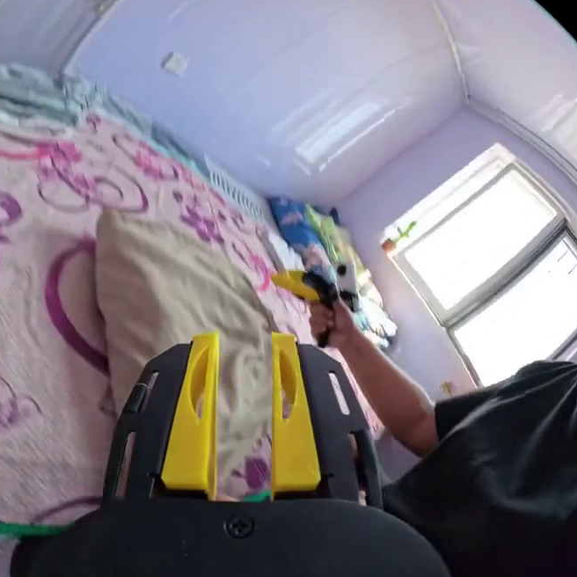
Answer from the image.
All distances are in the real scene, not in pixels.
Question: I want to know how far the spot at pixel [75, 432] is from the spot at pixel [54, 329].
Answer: approx 4.7 in

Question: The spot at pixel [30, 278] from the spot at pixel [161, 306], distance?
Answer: Best guess: 6.9 in.

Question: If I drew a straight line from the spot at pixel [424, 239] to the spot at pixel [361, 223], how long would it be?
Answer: roughly 22.7 in

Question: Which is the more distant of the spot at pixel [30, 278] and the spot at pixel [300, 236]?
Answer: My answer is the spot at pixel [300, 236].

